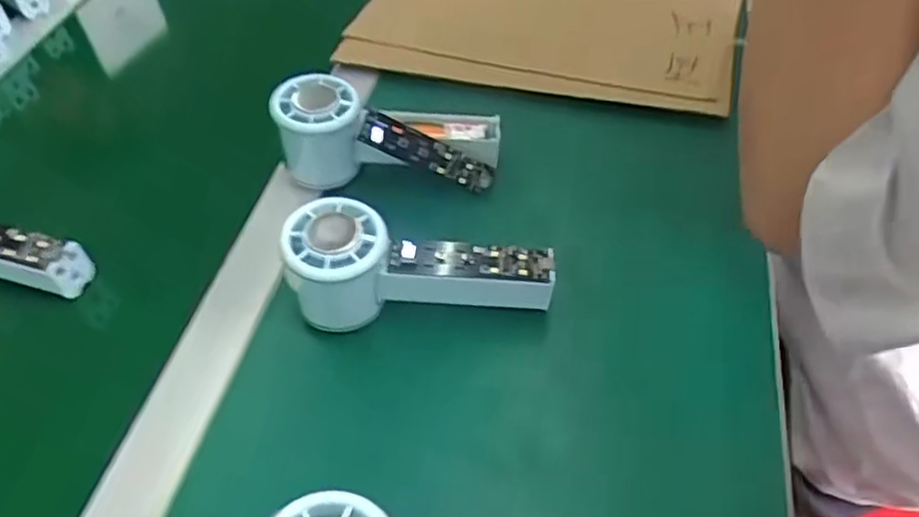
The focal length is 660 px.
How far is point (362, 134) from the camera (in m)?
0.427
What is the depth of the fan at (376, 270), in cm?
38.4
